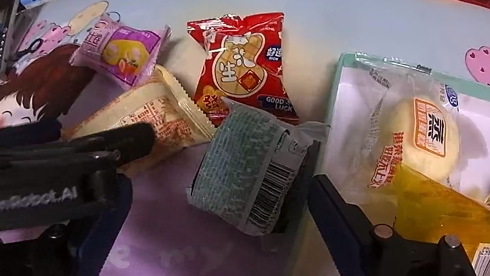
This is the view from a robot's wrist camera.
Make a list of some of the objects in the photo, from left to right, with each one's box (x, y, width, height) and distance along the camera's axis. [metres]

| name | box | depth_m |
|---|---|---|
| beige snack package | [62, 65, 153, 112] | 0.158 |
| purple snack package | [70, 15, 101, 74] | 0.201 |
| red snack bag | [187, 13, 112, 113] | 0.162 |
| green patterned snack package | [188, 100, 138, 136] | 0.129 |
| packaged round bread | [359, 58, 102, 131] | 0.109 |

